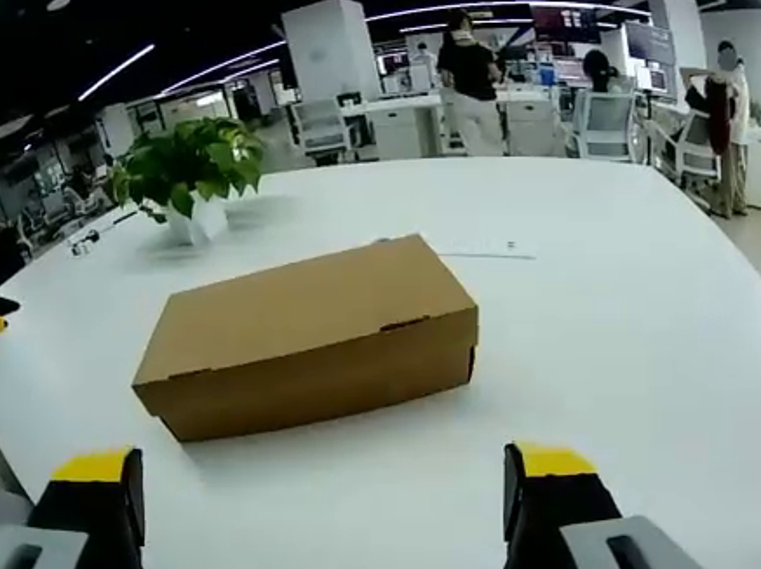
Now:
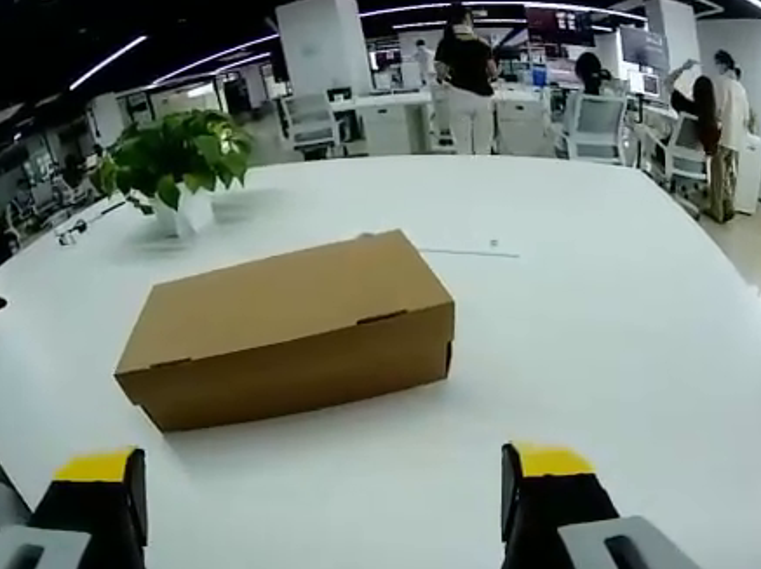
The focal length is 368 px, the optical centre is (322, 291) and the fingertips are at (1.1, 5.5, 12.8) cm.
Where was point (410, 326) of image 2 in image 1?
[431, 332]
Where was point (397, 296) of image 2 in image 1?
[419, 302]
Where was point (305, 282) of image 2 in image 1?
[325, 289]
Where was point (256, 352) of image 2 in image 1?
[276, 361]
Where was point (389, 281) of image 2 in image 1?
[409, 286]
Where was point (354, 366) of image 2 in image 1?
[374, 373]
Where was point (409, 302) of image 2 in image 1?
[431, 307]
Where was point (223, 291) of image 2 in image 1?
[241, 299]
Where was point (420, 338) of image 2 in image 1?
[442, 344]
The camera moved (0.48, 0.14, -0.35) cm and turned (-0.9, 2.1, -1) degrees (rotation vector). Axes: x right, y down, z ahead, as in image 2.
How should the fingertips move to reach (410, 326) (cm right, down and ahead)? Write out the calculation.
In image 1: (431, 332)
Lens distortion: small
Corrected for the turn = (431, 332) rotated by (0.9, -2.1, 1) degrees = (416, 328)
Parallax in x = 416 - 410 = 6 px, too small to triangulate
Depth: about 28.6 cm
Right of the camera: about 7.0 cm
Down from the camera: about 2.7 cm
Offset = (right, down, depth) - fingertips = (7.0, 2.7, 28.6) - (1.1, 5.5, 12.8) = (5.9, -2.8, 15.8) cm
If I closed now, would that point be between the fingertips? no
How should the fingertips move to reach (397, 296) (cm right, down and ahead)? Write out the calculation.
In image 1: (419, 302)
Lens distortion: small
Corrected for the turn = (419, 302) rotated by (0.9, -2.1, 1) degrees = (405, 298)
Parallax in x = 405 - 397 = 8 px, too small to triangulate
Depth: about 29.9 cm
Right of the camera: about 6.3 cm
Down from the camera: about 0.4 cm
Offset = (right, down, depth) - fingertips = (6.3, 0.4, 29.9) - (1.1, 5.5, 12.8) = (5.2, -5.1, 17.1) cm
If I closed now, would that point be between the fingertips? no
